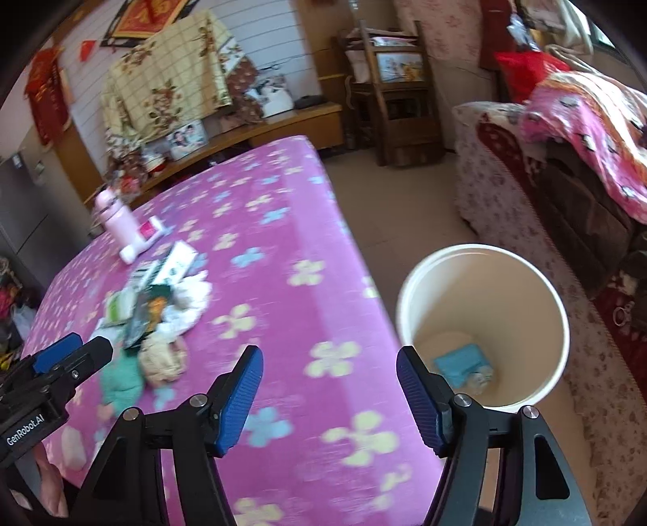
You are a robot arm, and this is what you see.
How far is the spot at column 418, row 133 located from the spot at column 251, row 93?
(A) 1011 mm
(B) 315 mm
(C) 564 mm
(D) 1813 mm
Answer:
(A) 1011 mm
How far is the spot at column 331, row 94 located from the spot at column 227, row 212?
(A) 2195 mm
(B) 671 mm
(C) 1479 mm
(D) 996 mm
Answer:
(C) 1479 mm
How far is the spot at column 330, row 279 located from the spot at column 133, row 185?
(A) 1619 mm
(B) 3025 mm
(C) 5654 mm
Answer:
(A) 1619 mm
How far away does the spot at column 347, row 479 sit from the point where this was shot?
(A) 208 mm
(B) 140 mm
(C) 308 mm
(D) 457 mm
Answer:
(B) 140 mm
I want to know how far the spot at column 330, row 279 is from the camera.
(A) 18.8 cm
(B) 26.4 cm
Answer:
(B) 26.4 cm
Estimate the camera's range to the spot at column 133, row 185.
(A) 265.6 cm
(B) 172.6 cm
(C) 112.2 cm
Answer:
(C) 112.2 cm
